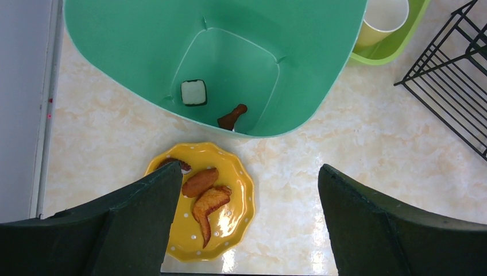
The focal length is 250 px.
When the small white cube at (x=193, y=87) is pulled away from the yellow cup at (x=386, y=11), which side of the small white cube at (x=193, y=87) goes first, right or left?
left
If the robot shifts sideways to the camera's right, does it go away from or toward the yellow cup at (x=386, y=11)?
toward
